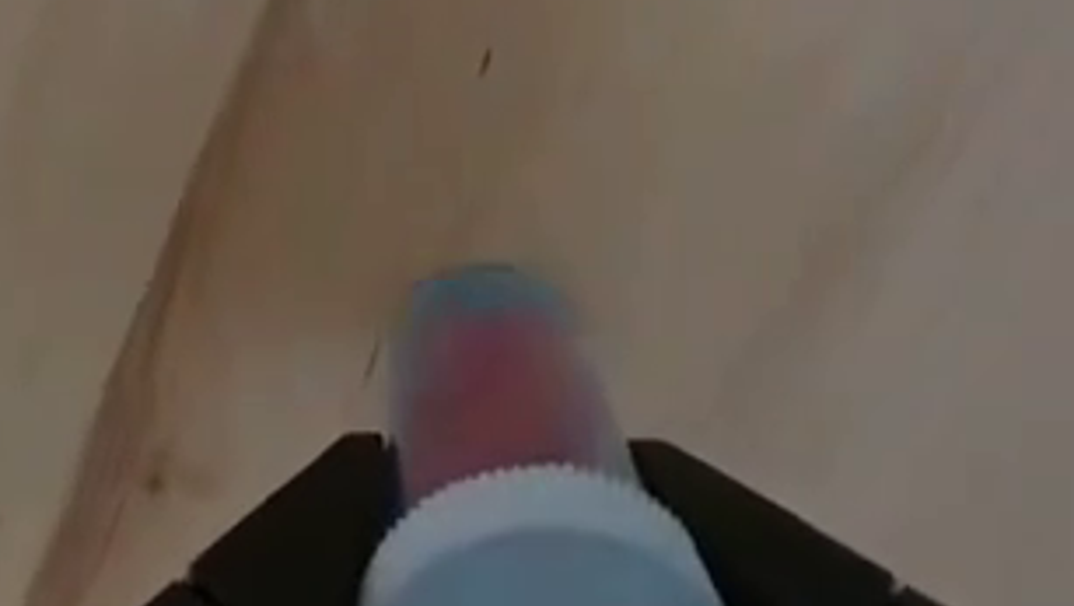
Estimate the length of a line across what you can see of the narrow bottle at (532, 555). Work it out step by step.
Actual size ≈ 2.1 cm
Endpoints: (386, 533), (711, 583)
Size in pixels = sqrt((711 - 386)^2 + (583 - 533)^2) = 329 px
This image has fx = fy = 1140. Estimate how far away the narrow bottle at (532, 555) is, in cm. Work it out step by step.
Distance from the camera = focal length * actual size / size in pixels = 1140 * 2.1 / 329 = 7.3 cm
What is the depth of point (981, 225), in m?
0.140
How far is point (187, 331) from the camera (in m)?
0.138
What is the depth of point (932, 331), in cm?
14.4
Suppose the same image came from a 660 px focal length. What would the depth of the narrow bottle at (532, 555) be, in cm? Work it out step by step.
Distance from the camera = focal length * actual size / size in pixels = 660 * 2.1 / 329 = 4.2 cm
